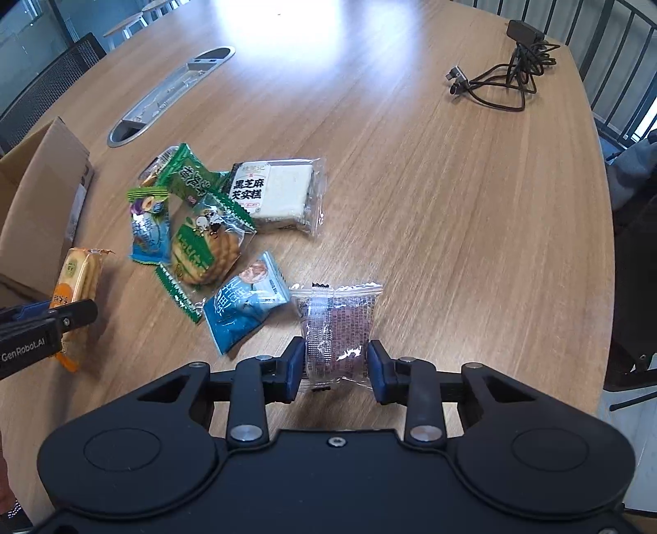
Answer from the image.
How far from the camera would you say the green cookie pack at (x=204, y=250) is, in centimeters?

19.2 centimeters

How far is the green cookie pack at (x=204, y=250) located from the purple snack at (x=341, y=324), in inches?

4.4 inches

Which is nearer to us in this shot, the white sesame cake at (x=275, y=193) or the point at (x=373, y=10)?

the white sesame cake at (x=275, y=193)

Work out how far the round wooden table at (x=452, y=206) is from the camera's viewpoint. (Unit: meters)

0.230 meters

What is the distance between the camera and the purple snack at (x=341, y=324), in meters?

0.140 meters

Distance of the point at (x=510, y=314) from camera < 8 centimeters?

no

